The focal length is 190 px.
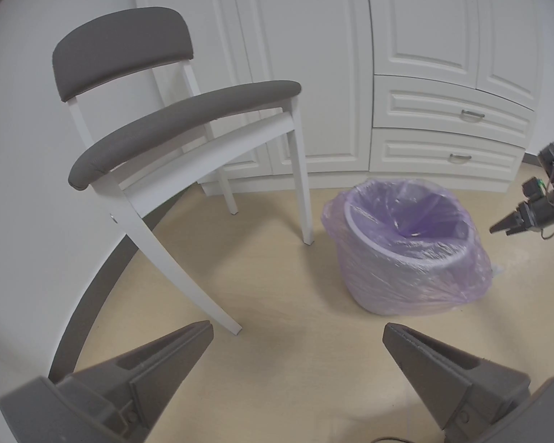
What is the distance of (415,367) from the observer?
0.164ft

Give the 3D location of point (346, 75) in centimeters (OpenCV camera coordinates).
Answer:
(21.2, -47.7, 49.1)

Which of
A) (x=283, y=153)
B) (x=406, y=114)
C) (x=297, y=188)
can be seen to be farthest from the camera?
(x=283, y=153)

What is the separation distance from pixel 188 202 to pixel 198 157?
83.2 cm

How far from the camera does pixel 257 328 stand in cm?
40.7

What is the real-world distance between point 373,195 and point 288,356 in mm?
385

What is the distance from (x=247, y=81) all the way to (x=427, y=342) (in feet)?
2.511

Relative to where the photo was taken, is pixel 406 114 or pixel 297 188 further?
pixel 406 114

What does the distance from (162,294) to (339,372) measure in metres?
0.565

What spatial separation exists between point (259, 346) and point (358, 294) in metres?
0.260

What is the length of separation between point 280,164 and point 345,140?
27.3 cm

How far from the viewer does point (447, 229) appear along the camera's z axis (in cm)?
24.1

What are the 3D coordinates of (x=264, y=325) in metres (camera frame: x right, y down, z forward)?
(-0.034, 0.249, 0.410)

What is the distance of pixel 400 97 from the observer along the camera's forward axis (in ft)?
1.588

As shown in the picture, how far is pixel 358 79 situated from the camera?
1.605ft

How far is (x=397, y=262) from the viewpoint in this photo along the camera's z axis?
21.0 centimetres

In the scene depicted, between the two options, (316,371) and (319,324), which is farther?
(319,324)

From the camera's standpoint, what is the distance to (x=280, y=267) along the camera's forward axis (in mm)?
534

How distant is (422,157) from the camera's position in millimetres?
595

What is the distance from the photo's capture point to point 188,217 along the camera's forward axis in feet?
2.819

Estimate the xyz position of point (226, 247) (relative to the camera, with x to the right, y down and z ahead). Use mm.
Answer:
(-178, 89, 648)

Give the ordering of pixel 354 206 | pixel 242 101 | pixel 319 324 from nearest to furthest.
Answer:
pixel 242 101
pixel 354 206
pixel 319 324

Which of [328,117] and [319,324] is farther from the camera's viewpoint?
[328,117]
